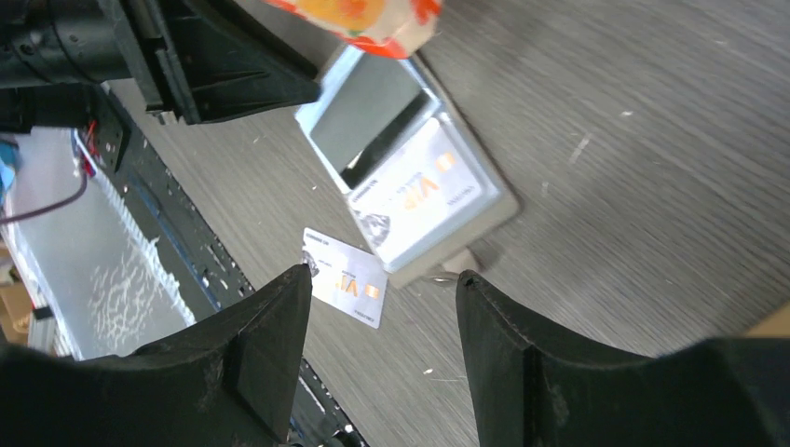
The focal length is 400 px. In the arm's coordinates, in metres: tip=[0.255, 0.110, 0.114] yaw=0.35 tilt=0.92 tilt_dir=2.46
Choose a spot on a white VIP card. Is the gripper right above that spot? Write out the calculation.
White VIP card: at (349, 275)
Spot straight below the gripper: (484, 240)
Error right in the image ≈ -0.105 m
Error up in the image ≈ -0.035 m
Image right, in the arm's axes = (cos(yaw), sin(yaw)) = (cos(0.35), sin(0.35)) = (0.939, 0.343)
Image up, in the arm's axes = (-sin(yaw), cos(yaw)) = (-0.343, 0.939)
Move = error right × image right + error up × image up = -0.105 × (0.939, 0.343) + (-0.035) × (-0.343, 0.939) = (-0.087, -0.069) m
Target = tip + move = (0.255, 0.110) + (-0.087, -0.069) = (0.168, 0.041) m
Length of the move = √((-0.087)² + (-0.069)²) = 0.111 m
Lined up (within 0.02 m)? 0.111 ≥ 0.02, so no
